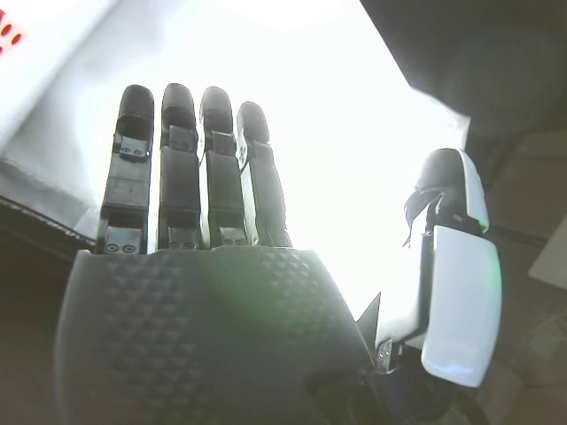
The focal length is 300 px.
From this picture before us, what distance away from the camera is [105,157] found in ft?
1.612

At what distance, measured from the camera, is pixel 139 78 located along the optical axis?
0.470m

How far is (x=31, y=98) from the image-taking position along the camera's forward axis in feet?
1.328

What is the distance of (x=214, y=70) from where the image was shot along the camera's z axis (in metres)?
0.501

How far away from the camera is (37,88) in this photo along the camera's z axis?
0.401m
